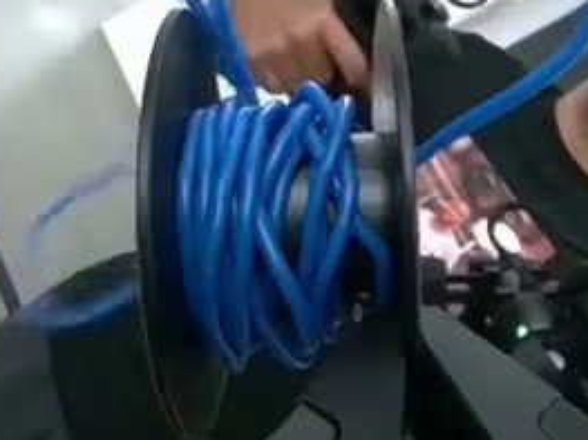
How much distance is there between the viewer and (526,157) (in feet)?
2.32

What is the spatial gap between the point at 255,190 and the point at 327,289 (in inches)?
0.73

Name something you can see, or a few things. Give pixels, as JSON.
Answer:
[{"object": "blue cord", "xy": [271, 228]}]

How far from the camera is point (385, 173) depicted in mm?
110

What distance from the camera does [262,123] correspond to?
116mm

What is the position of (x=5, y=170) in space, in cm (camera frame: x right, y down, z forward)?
(-97.4, -16.7, 249.7)

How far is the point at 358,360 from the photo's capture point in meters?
0.08

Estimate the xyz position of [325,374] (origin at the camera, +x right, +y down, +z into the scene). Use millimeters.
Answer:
(4, 17, 79)

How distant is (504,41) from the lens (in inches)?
127.99

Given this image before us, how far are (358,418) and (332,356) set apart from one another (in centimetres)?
1.6

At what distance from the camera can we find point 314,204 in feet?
0.36

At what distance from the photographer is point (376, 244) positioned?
108mm

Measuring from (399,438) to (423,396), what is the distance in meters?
0.02

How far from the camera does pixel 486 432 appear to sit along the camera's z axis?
66mm

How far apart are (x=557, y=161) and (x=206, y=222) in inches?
26.07
